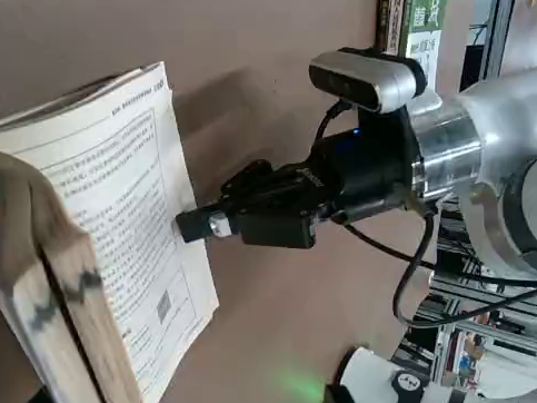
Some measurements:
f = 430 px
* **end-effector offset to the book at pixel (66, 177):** Left 0.079 m, up 0.079 m, forward 0.090 m.
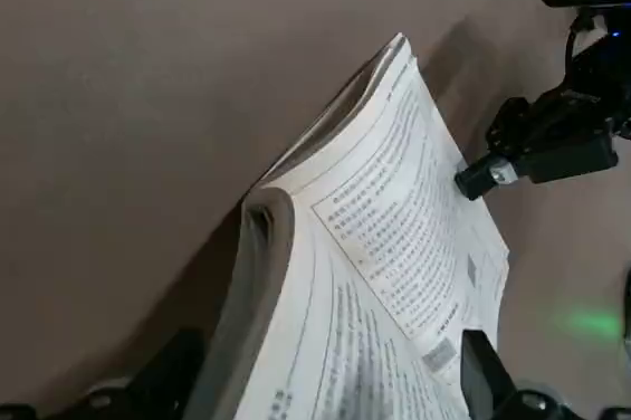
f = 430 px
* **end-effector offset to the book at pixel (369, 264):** Right 0.012 m, up 0.001 m, forward 0.087 m.
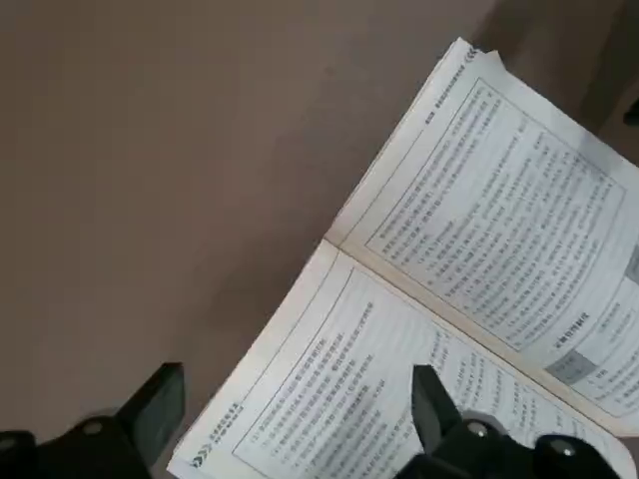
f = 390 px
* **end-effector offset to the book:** Right 0.100 m, up 0.033 m, forward 0.080 m.
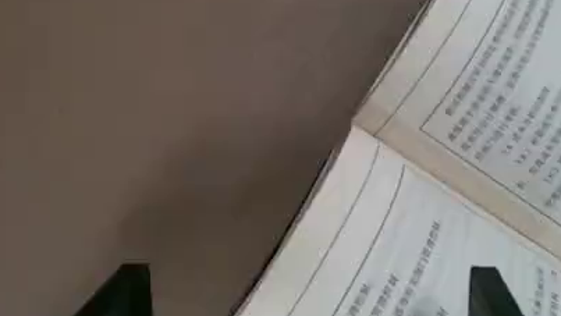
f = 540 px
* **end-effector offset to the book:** Right 0.090 m, up 0.031 m, forward 0.057 m.
